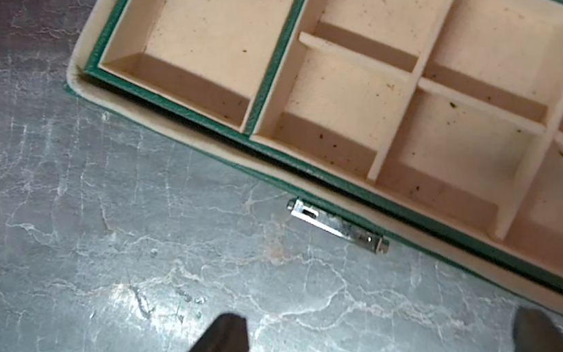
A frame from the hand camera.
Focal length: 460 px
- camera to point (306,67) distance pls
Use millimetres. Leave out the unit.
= 176
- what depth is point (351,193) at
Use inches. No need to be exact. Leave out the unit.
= 6
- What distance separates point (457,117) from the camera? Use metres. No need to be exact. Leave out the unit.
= 0.17
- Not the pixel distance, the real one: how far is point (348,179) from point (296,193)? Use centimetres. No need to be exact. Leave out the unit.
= 2
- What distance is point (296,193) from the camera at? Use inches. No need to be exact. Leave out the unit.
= 7
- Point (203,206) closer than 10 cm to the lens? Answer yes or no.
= No.
